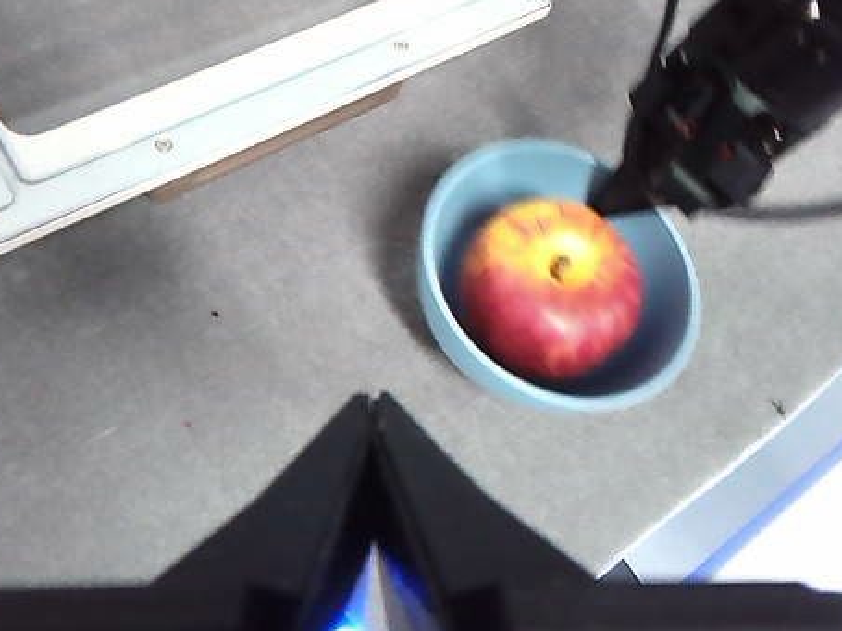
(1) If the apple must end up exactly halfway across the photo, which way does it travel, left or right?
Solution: left
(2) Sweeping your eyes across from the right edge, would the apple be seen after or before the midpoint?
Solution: before
